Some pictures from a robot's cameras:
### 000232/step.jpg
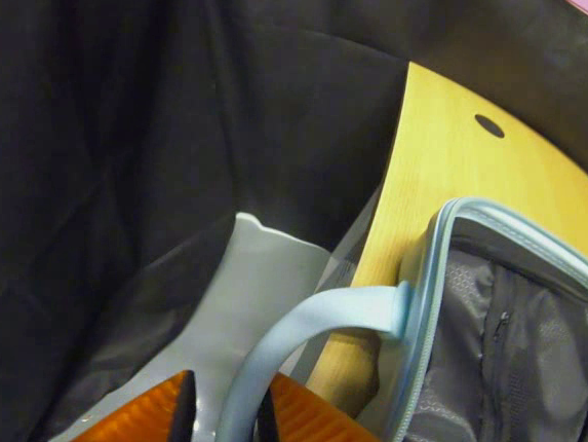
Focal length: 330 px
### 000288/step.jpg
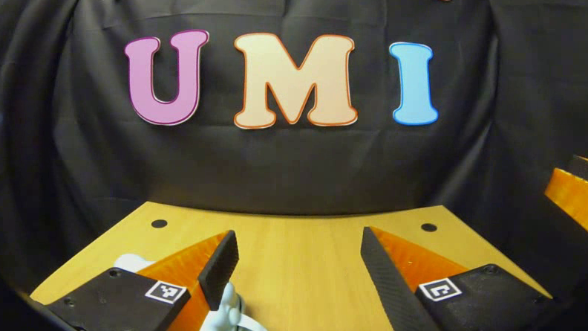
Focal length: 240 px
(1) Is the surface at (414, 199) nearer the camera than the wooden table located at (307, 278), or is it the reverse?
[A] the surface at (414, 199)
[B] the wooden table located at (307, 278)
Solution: B
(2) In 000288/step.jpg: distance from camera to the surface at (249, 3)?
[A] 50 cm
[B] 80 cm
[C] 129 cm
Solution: A
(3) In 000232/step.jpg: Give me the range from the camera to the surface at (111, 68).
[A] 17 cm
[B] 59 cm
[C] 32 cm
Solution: C
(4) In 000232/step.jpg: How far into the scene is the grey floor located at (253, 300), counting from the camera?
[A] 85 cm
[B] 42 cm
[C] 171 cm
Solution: A
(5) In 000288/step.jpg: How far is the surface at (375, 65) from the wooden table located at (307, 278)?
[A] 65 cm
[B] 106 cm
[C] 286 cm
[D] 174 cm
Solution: A
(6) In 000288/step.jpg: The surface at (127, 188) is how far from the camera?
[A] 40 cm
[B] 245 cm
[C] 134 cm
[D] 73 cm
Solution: D
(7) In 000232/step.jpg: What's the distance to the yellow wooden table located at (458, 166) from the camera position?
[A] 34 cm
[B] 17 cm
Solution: A
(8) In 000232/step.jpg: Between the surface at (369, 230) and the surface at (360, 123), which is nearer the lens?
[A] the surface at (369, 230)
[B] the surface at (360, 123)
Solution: A
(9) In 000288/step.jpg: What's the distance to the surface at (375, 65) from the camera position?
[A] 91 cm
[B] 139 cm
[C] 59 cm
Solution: C
